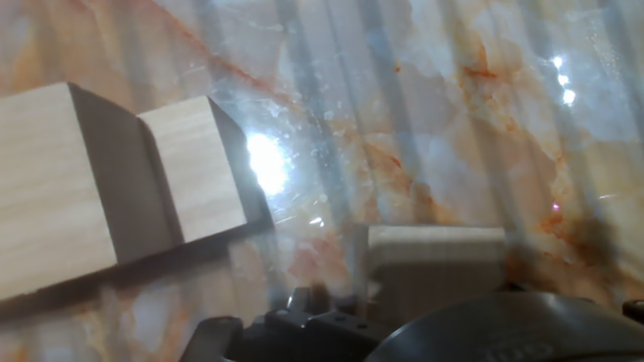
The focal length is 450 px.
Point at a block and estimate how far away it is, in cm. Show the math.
Pixel: (204, 162)
Opposite edges: (183, 101), (225, 229)
Span in the image = √((225 - 183)² + (229 - 101)²) = 135 px
Actual span ≈ 5.8 cm
Depth = focal length · actual span / span in the image = 450 · 5.8 / 135 = 19.3 cm
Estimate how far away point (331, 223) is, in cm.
25.2
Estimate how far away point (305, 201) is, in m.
0.253
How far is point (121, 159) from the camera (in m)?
0.161
